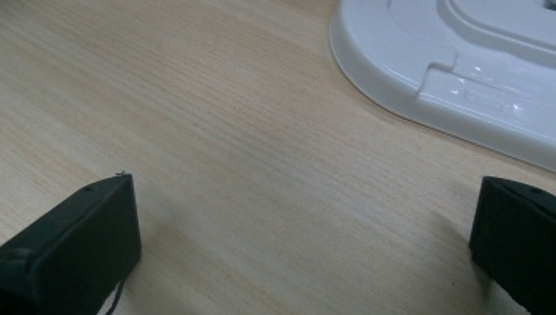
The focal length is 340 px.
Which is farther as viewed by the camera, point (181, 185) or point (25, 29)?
point (25, 29)

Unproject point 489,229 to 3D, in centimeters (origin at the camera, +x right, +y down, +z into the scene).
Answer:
(4.8, 1.6, 7.8)

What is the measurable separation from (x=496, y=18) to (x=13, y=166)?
171 mm

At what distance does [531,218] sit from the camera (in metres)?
0.067

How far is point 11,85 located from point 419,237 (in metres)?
0.147

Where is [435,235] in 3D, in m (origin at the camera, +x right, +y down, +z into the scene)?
(0.045, 0.022, 0.098)

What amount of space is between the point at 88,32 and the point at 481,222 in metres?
0.149

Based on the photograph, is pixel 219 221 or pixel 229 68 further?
pixel 229 68

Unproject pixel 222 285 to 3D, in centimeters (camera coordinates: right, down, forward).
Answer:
(-1.5, 3.4, 9.1)

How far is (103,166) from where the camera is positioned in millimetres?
107

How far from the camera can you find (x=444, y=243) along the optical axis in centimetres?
9.7

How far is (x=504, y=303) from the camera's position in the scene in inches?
3.52

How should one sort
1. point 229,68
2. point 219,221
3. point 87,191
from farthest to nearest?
point 229,68 → point 219,221 → point 87,191

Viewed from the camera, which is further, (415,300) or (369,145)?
(369,145)

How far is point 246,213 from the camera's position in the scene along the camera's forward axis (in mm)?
100

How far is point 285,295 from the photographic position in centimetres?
9.0

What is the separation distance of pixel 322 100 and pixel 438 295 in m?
0.069

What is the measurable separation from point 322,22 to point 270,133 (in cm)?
5.5

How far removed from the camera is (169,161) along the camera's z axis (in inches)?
4.25

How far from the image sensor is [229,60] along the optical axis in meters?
0.128

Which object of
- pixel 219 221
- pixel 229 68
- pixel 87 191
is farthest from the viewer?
pixel 229 68

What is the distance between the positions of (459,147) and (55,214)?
0.368 ft

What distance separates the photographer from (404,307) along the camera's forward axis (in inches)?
3.49
